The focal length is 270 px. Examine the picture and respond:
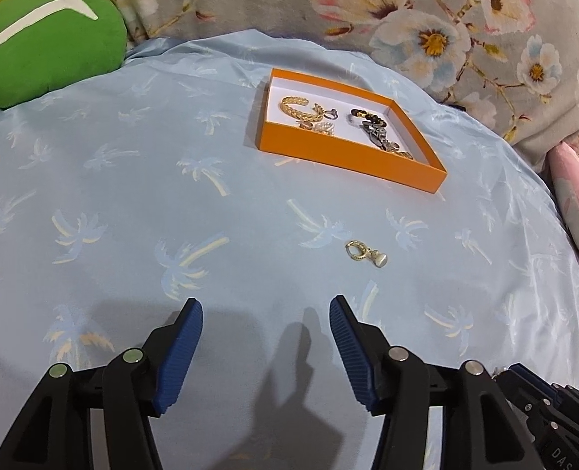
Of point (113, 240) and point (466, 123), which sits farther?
point (466, 123)

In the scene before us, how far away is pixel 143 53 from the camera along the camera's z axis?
0.405 metres

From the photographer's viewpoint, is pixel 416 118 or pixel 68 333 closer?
pixel 68 333

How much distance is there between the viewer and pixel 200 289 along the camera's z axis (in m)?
0.138

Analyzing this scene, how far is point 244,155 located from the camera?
0.234 m

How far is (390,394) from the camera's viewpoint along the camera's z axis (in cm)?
6.6

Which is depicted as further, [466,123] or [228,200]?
[466,123]

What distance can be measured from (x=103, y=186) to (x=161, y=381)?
0.540 feet

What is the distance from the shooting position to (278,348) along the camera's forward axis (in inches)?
5.02

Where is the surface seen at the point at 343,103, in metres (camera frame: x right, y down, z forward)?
(0.089, -0.207, 0.392)

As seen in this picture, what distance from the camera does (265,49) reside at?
0.388 m

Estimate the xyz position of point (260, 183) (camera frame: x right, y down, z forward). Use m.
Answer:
(-0.023, -0.040, 0.211)

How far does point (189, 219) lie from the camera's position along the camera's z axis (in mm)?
168

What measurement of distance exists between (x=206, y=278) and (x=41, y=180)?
170 millimetres

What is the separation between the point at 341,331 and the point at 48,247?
0.174m

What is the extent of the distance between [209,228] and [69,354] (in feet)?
0.374

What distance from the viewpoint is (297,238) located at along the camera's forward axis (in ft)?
0.595

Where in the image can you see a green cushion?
[42, 46]
